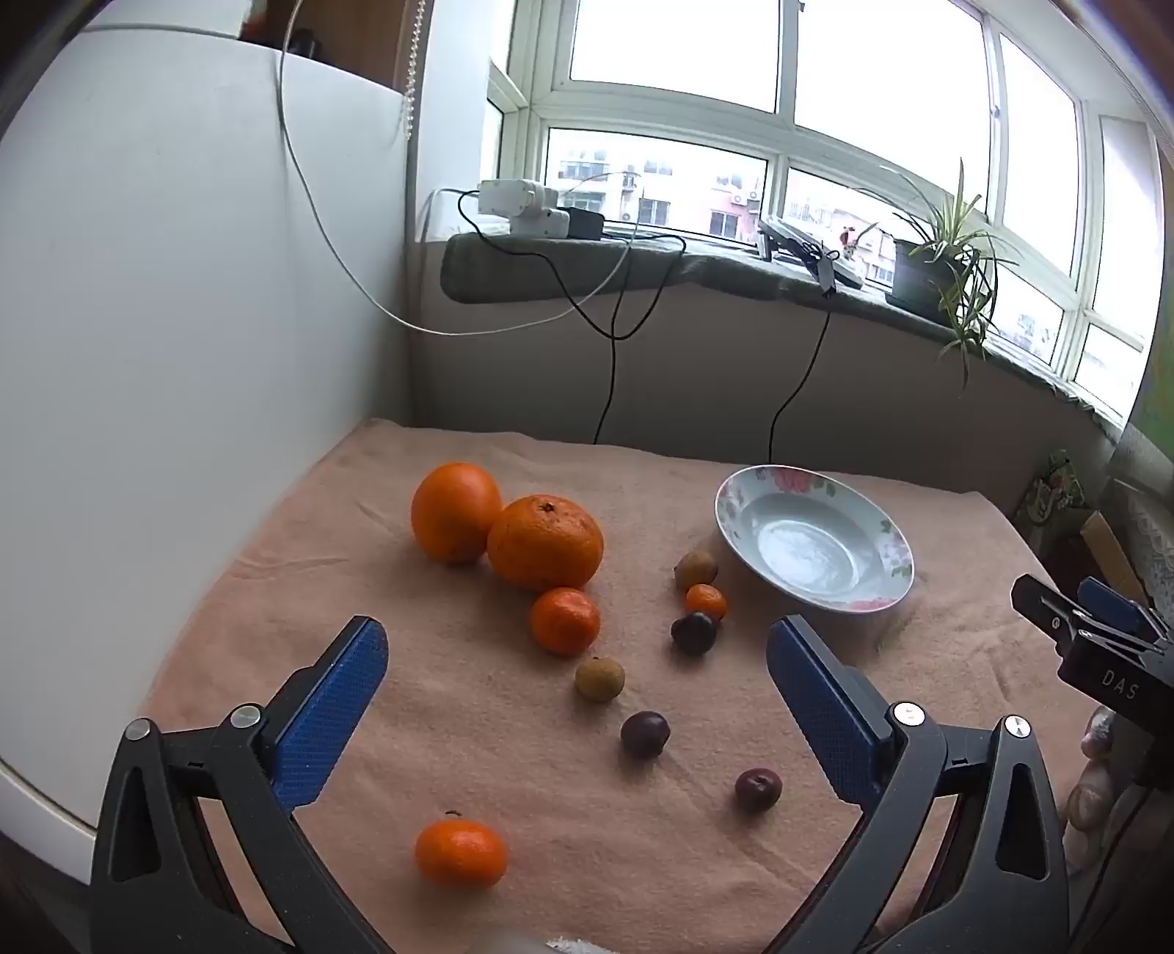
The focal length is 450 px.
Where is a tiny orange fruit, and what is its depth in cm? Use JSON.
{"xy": [564, 617], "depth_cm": 24.2}
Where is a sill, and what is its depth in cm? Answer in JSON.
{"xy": [475, 276], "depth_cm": 50.0}
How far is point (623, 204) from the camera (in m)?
1.116
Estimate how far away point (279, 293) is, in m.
0.276
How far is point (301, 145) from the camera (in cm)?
23.2
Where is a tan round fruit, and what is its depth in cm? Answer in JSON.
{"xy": [596, 677], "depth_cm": 21.7}
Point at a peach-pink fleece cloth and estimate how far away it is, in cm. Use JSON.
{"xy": [633, 859], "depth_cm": 15.0}
